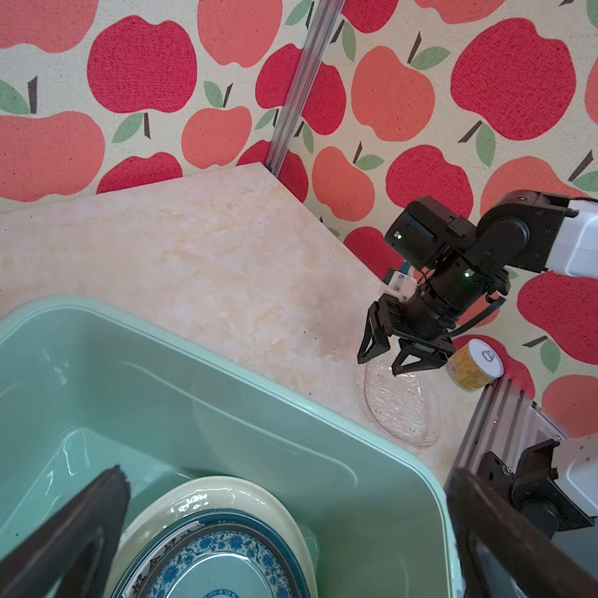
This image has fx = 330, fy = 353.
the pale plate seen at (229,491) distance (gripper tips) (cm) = 30
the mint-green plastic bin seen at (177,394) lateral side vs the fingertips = left
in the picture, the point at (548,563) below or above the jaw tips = below
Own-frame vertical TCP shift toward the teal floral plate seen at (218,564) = down
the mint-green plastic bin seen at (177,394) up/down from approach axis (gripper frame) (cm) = down 12
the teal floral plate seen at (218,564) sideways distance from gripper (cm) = left 6
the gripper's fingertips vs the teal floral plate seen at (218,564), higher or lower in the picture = higher
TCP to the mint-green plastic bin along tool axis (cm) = 16
